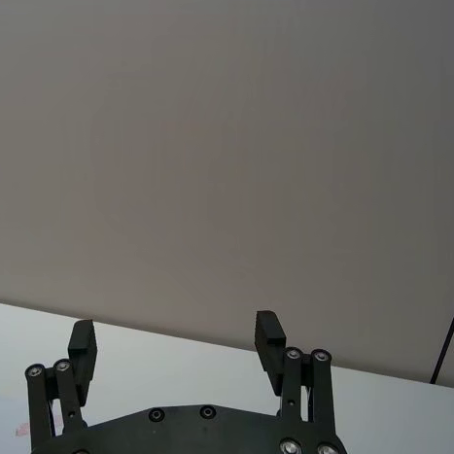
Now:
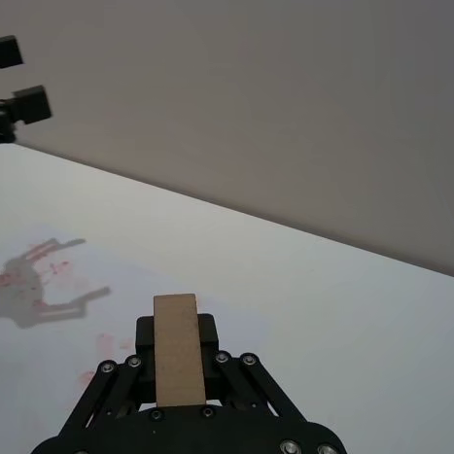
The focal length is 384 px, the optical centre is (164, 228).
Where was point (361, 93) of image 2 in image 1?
[174, 220]
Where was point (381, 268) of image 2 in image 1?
[214, 356]
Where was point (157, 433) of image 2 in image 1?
on the gripper
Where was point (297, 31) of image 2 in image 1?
[121, 175]
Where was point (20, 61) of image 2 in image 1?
out of view
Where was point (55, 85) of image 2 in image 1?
out of view
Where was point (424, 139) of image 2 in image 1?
[223, 252]
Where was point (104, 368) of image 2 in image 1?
on the gripper
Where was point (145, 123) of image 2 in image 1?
out of view
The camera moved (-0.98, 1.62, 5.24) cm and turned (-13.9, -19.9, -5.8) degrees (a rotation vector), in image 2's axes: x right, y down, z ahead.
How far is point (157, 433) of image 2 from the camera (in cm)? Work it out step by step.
Same point in image 1: it moves with the camera, so can't triangulate
Depth ≈ 10.4 cm
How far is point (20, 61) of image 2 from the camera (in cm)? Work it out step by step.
Same point in image 1: out of view, so can't triangulate
Depth ≈ 28.4 cm
